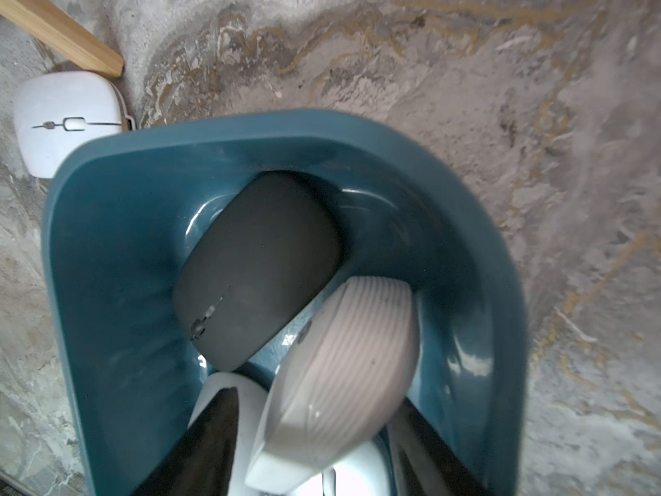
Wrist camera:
Question: Need the camera-distance difference: pixel x=54, y=464 minus pixel x=215, y=58. A rough figure will do.
Answer: 162mm

Question: Please estimate how far pixel x=562, y=175 lies from pixel x=54, y=464. A rough figure will do.
Answer: 515mm

Question: From where the camera sits, does pixel x=11, y=398 lie nearer than pixel x=113, y=31? Answer yes or no.
Answer: no

Question: Does pixel x=507, y=68 fall at a range of less than 65mm from the camera? Answer yes or no.
Answer: no

